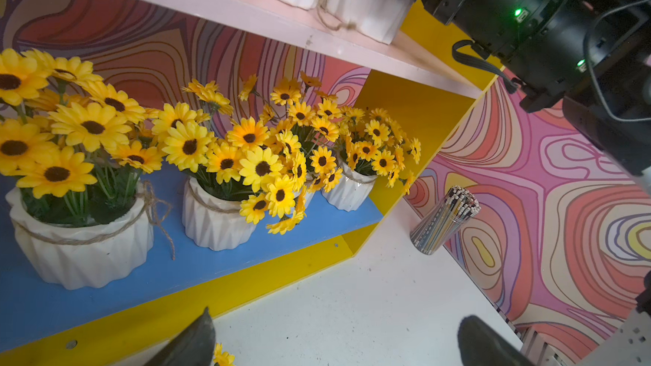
1. Am I, at my fingertips, closer than 0.11 m to the sunflower pot @ column 218, row 229? True or false?
False.
2. Along the line the hand is pointing, how far ahead of the fingertips does the blue board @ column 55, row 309 lie? Answer in a sentence.
In the pointing direction, the distance still to close between the jaws and the blue board is 0.084 m.
3. The blue board left of the gripper? True or false?
True.
